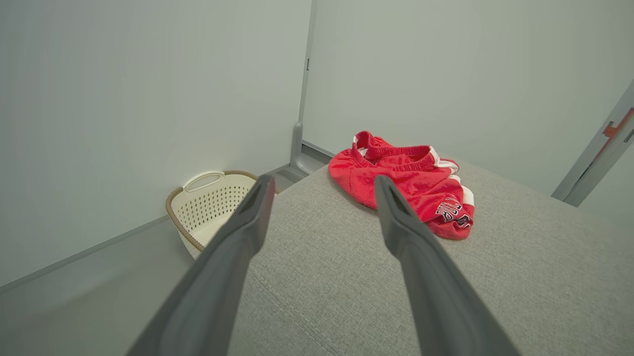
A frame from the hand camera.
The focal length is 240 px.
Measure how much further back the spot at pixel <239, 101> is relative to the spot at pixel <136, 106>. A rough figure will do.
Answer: ~18 cm.
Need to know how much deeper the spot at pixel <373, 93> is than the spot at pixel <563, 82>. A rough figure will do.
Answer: ~30 cm.
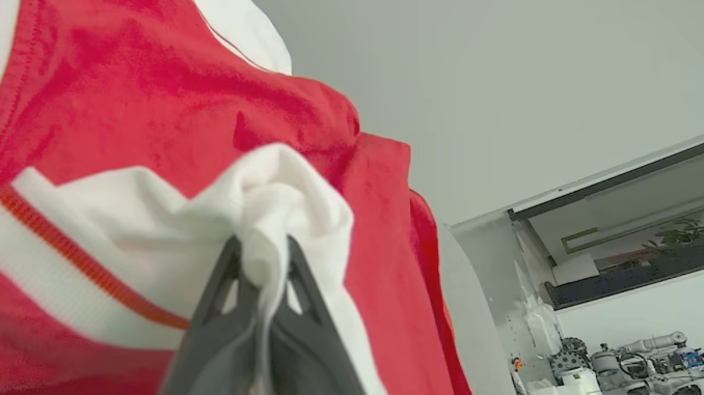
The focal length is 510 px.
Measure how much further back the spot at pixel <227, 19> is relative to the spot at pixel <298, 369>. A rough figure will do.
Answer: ~22 cm.
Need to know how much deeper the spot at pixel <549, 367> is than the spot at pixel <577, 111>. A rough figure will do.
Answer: ~230 cm.
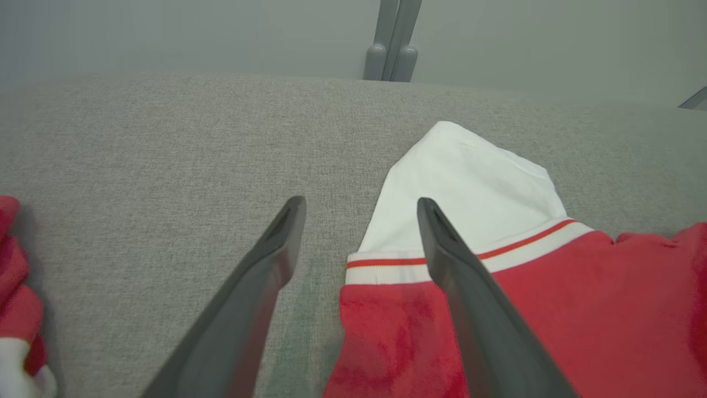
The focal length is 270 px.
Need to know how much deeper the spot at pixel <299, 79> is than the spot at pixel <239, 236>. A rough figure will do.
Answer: ~10 cm.
